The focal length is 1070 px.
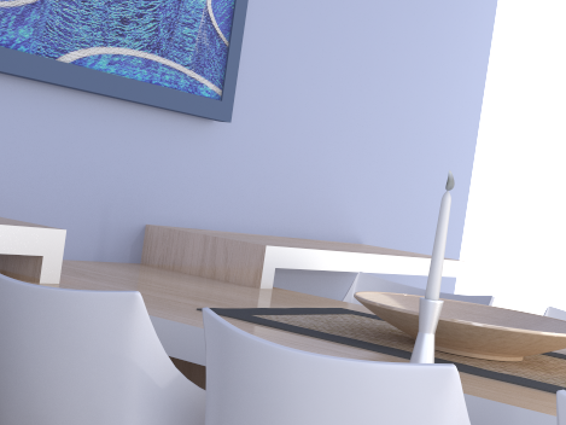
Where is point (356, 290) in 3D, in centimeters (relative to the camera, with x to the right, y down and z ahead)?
(22, 23, 321)

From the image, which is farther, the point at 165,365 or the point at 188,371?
the point at 188,371

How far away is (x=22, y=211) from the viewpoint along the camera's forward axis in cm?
285

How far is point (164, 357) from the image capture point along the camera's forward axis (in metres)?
1.82

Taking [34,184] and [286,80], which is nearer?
[34,184]

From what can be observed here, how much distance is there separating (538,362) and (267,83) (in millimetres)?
1745

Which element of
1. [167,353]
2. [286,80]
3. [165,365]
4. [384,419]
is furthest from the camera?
[286,80]

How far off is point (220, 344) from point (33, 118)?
4.69ft

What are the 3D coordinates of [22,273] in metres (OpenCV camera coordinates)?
(-0.58, 0.14, 2.36)

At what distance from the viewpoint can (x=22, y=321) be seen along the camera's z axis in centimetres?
183

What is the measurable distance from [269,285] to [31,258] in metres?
0.87

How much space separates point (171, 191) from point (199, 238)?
269 mm

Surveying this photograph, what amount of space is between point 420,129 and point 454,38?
464 mm

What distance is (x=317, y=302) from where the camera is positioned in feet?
9.31

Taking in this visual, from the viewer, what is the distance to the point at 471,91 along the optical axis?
492 cm

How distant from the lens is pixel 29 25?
271 cm

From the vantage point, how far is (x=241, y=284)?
3034mm

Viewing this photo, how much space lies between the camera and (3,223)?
2.25 m

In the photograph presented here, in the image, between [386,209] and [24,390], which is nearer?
[24,390]

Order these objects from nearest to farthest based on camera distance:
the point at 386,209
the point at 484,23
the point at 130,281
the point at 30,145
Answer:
the point at 130,281, the point at 30,145, the point at 386,209, the point at 484,23

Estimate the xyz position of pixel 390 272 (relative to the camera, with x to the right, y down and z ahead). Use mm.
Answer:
(356, 199, 3586)

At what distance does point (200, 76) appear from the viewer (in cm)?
328

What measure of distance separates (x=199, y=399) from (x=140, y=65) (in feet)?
4.59
